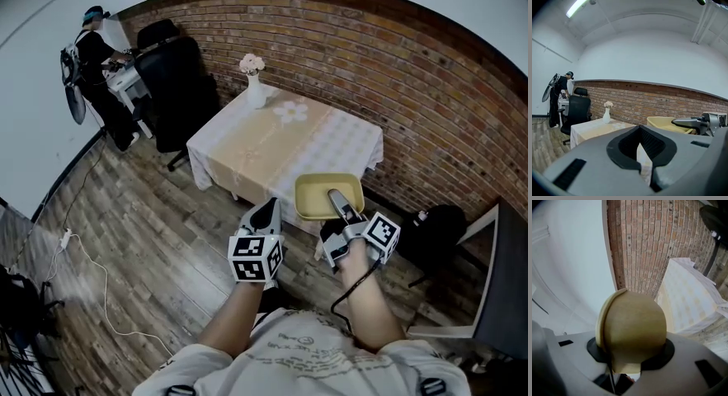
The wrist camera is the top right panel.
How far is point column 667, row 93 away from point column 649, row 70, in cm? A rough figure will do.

48

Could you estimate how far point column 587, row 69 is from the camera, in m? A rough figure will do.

1.36

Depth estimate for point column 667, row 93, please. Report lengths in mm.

835

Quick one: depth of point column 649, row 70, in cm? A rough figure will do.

83

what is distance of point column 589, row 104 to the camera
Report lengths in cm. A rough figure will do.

131

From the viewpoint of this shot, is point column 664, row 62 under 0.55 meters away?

no

